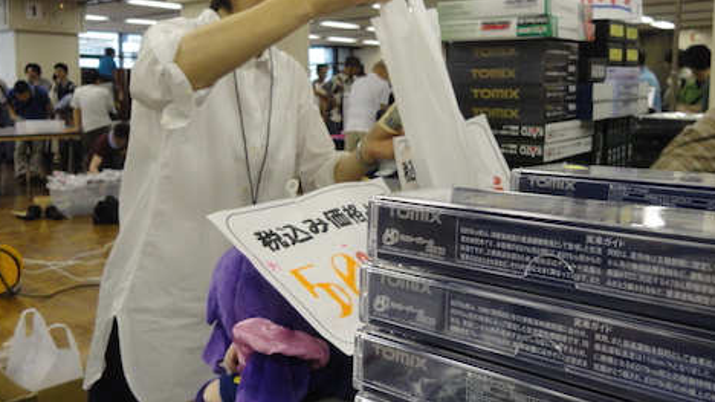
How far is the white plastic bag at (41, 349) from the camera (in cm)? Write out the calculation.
Opposite edges: (34, 308), (34, 392)
True size ≈ 25.5 cm
Apparent size = 392 − 308 = 84 px
Focal length ≈ 610 px
Depth = focal length × true size ÷ apparent size = 610 × 25.5 ÷ 84 = 185.2 cm
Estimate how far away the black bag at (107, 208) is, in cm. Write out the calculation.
Opposite edges: (107, 195), (107, 225)
True size ≈ 26.6 cm
Apparent size = 225 − 195 = 30 px
Depth = focal length × true size ÷ apparent size = 610 × 26.6 ÷ 30 = 540.9 cm
